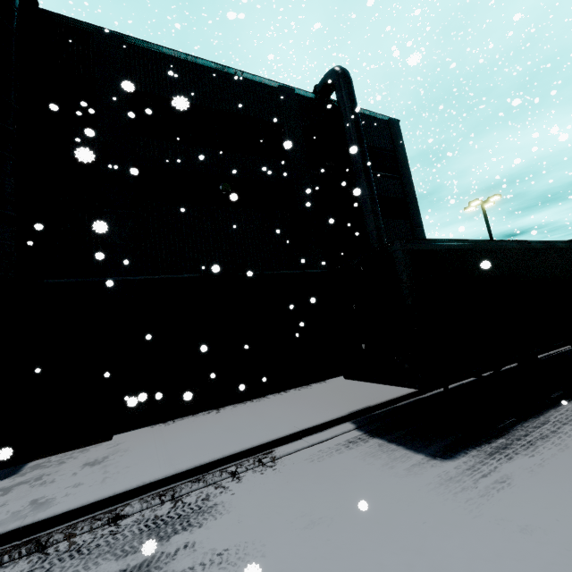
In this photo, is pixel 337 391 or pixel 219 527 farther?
pixel 337 391

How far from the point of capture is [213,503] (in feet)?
15.4

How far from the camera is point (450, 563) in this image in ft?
9.68

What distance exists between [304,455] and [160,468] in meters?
2.91

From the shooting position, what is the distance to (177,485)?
17.4 feet

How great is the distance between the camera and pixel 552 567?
274 centimetres

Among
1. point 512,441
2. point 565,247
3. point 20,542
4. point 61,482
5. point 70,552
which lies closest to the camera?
point 70,552

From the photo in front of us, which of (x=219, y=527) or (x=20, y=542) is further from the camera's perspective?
(x=20, y=542)

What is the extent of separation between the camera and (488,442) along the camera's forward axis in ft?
17.5

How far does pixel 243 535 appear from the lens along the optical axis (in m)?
3.80

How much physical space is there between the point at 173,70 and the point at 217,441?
14621 millimetres

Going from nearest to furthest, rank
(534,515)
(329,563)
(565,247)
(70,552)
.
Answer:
(329,563)
(534,515)
(70,552)
(565,247)

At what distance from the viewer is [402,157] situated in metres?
18.3

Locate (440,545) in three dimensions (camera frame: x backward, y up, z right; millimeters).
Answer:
(-3180, -2887, 1714)

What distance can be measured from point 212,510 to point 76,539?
6.62 feet

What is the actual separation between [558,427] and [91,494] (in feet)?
28.6

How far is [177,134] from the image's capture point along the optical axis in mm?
12031

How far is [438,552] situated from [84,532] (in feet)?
16.4

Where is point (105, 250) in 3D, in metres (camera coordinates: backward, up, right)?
(-9.66, 1.19, -6.12)

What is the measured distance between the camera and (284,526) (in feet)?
12.7

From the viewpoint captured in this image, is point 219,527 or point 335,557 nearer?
point 335,557

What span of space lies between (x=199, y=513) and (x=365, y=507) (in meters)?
2.89

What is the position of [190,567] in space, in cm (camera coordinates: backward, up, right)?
(-339, -334, -113)
